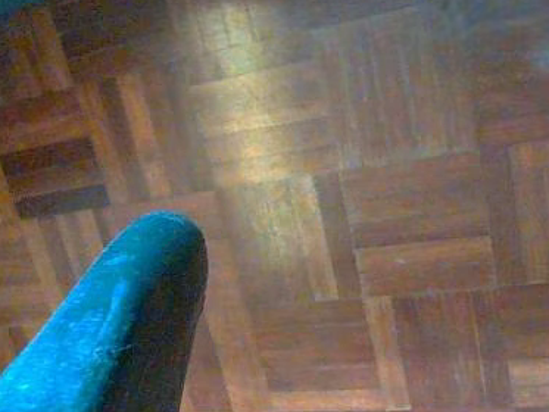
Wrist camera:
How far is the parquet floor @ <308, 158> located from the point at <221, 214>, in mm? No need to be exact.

Around 120 mm

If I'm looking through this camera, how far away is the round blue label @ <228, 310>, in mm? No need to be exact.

Round blue label not found

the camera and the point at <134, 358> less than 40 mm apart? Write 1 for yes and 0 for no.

0

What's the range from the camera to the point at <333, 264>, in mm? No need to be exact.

Around 640 mm

